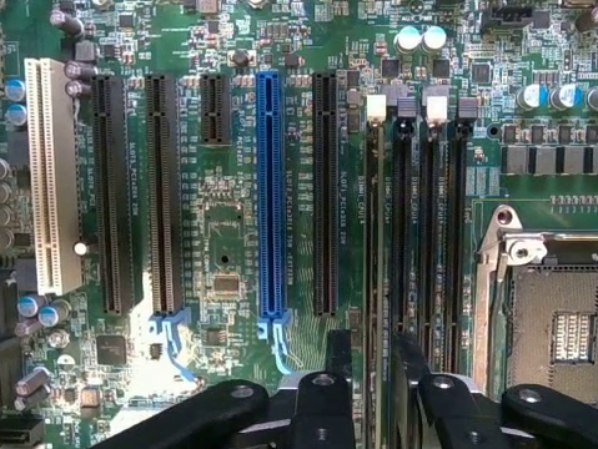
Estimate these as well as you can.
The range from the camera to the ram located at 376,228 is 7 in.
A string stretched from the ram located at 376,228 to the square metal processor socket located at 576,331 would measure 3 in.
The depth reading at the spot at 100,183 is 7 in.
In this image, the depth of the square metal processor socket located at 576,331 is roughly 7 in.
